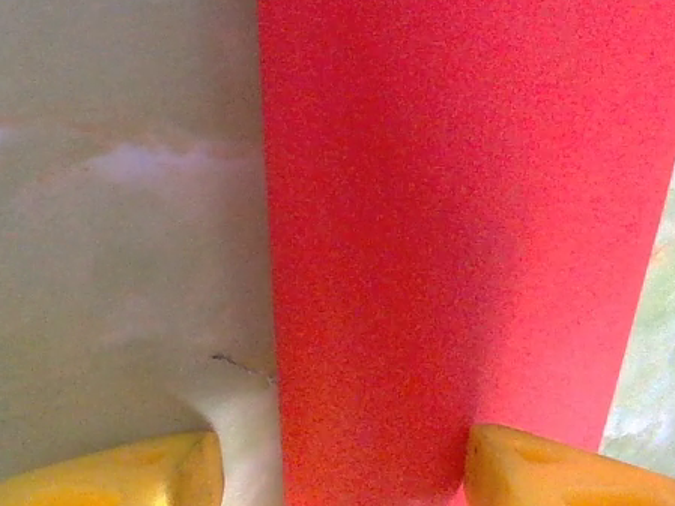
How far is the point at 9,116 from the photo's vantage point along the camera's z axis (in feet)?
0.199

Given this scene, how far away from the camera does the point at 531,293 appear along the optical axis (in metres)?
0.112

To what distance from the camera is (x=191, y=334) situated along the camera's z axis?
0.082 metres

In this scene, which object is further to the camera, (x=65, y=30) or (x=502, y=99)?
(x=502, y=99)

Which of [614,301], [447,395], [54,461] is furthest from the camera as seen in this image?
[614,301]

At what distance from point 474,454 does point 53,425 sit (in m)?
0.060

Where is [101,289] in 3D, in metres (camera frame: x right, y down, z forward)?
(-0.029, 0.004, 0.073)

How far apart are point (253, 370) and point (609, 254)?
0.077 metres

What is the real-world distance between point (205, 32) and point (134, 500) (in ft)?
0.178

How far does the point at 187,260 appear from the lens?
0.078 m

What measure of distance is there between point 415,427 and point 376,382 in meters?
0.015

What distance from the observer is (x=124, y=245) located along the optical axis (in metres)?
0.073

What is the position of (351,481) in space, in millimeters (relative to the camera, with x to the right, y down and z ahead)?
(2, 41, 107)

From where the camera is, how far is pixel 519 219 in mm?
102

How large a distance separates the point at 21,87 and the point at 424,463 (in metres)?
0.091

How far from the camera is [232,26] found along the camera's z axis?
6.8cm

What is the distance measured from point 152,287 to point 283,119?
2.8 cm

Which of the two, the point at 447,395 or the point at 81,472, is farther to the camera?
the point at 447,395

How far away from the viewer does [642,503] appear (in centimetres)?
7.1

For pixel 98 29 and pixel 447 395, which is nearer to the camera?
pixel 98 29

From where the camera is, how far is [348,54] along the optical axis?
2.94 inches

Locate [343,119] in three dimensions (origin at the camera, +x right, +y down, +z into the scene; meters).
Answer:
(0.001, -0.018, 0.078)

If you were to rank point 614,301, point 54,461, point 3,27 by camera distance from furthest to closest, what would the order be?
point 614,301, point 54,461, point 3,27
